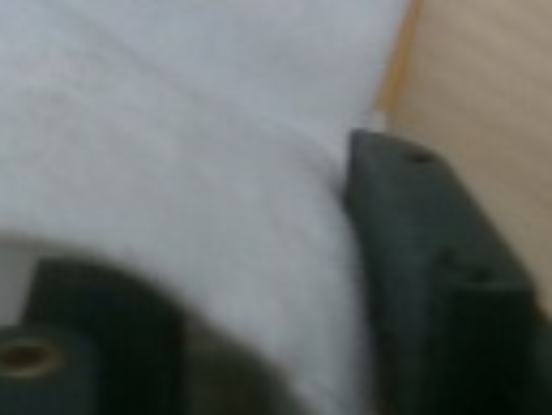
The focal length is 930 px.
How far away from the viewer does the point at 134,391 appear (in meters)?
0.076

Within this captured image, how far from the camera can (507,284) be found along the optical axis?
0.248 feet

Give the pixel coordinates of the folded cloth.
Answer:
[276,275]

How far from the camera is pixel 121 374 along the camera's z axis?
0.248 ft

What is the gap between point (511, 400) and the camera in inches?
3.03

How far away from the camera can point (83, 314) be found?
0.078 metres

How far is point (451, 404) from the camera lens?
7.7 centimetres
